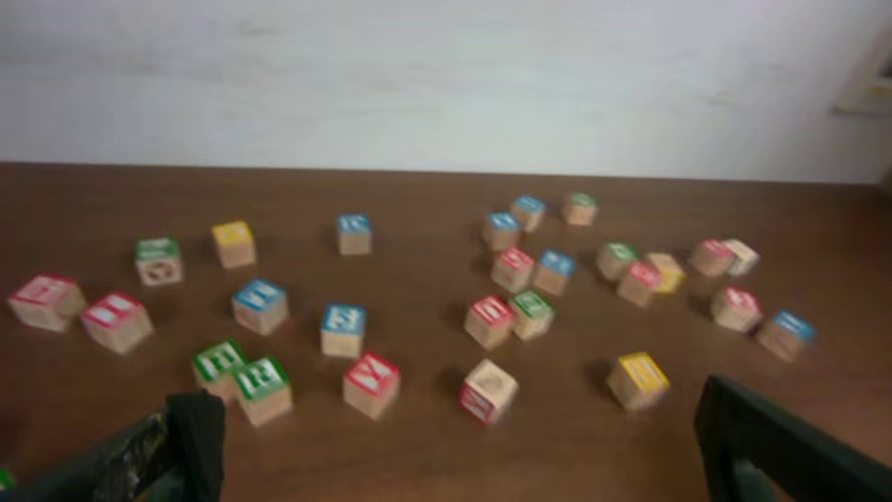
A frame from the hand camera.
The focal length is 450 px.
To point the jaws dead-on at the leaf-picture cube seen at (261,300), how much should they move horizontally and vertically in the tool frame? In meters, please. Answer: The sideways and vertical offset from the gripper's axis to the leaf-picture cube seen at (261,300) is 0.155 m to the left and 0.131 m down.
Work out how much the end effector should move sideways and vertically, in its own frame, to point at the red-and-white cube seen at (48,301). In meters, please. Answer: The alignment correction needed for the red-and-white cube seen at (48,301) in the tool frame is 0.309 m to the left and 0.116 m down.
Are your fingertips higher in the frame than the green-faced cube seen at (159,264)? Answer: Nope.
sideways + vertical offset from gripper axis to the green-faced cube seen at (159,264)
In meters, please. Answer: The alignment correction needed for the green-faced cube seen at (159,264) in gripper coordinates is 0.256 m to the left and 0.115 m down.
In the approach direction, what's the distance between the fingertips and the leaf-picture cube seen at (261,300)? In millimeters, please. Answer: About 250 mm, forward only.
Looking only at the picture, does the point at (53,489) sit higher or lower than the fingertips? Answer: The point at (53,489) is lower in the picture.
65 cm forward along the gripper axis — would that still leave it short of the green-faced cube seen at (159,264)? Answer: nope
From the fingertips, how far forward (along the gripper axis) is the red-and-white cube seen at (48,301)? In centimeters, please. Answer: 22.3 cm or so.
